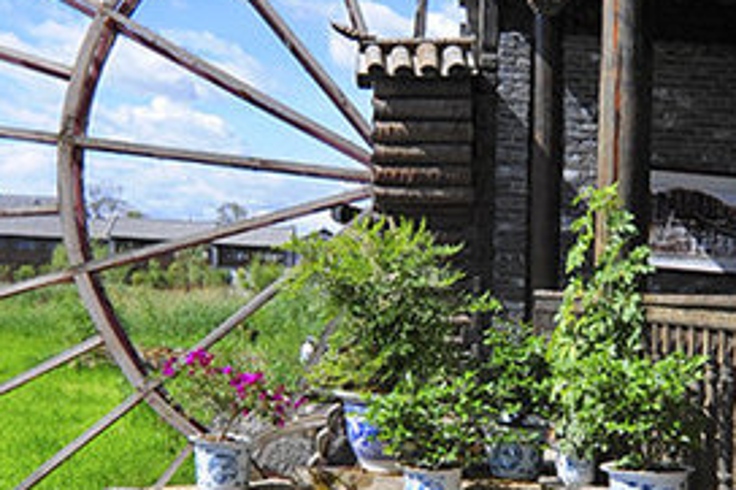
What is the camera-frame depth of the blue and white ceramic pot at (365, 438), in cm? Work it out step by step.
Edge pixels: (341, 393), (382, 473)
Physical span across the view ≈ 39.4 cm
Span in pixels = √((382 − 341)² + (473 − 393)²) = 90 px
Focal length ≈ 1370 px
Distance from the camera = focal length × physical span / span in pixels = 1370 × 39.4 / 90 = 599.8 cm
